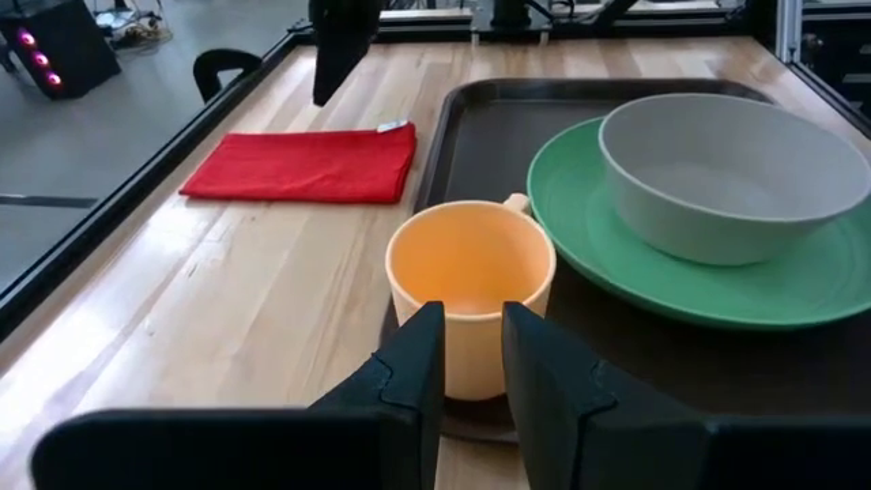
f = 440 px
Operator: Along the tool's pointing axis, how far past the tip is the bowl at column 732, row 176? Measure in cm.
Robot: 27.7 cm
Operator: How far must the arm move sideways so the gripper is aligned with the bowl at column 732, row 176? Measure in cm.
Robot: Right: 24.0 cm
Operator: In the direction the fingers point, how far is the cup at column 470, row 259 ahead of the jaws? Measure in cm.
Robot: 15.9 cm
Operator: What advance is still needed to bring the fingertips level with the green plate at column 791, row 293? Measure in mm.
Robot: 168 mm
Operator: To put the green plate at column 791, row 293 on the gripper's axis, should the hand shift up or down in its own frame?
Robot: Down
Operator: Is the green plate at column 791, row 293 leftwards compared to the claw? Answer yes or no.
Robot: No
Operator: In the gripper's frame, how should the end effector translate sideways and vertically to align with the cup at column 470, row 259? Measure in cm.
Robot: Right: 0.9 cm, down: 4.4 cm
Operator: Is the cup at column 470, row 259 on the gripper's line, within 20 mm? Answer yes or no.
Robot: No
